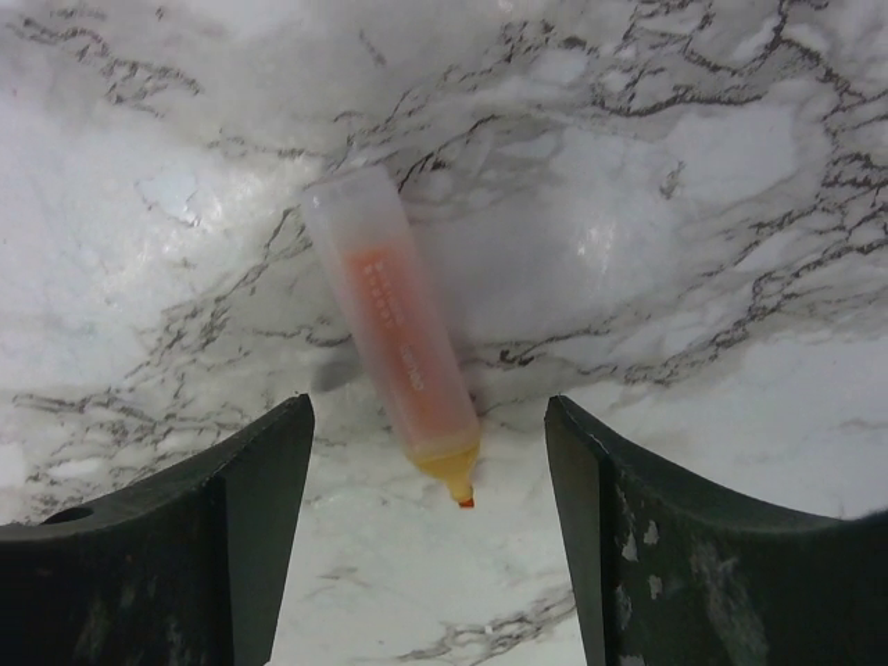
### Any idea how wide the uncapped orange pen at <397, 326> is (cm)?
2.3 cm

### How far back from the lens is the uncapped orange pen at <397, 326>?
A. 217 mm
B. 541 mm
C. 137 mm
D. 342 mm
C

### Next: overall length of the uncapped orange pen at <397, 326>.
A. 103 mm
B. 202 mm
A

